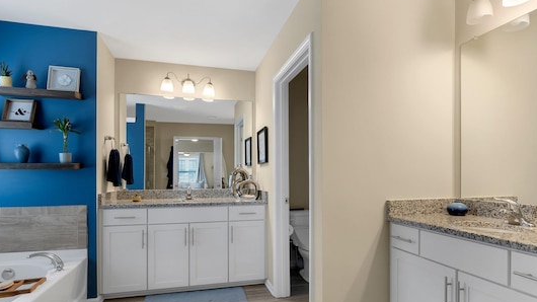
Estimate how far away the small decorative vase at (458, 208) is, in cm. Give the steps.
Edge pixels: (446, 208), (468, 208)
Real size ≈ 14.9 cm
Apparent size = 468 - 446 = 22 px
Focal length ≈ 290 px
Depth = focal length × real size / apparent size = 290 × 14.9 / 22 = 196.4 cm
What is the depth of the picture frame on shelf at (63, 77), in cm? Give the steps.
Edge pixels: (47, 78), (80, 78)
Real size ≈ 29.2 cm
Apparent size = 80 - 47 = 33 px
Depth = focal length × real size / apparent size = 290 × 29.2 / 33 = 256.6 cm
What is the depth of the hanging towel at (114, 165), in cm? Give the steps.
Edge pixels: (113, 148), (113, 185)
Real size ≈ 36.9 cm
Apparent size = 185 - 148 = 37 px
Depth = focal length × real size / apparent size = 290 × 36.9 / 37 = 289.2 cm
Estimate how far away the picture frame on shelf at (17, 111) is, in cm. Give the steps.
Edge pixels: (3, 111), (35, 111)
Real size ≈ 28.0 cm
Apparent size = 35 - 3 = 32 px
Depth = focal length × real size / apparent size = 290 × 28.0 / 32 = 253.8 cm
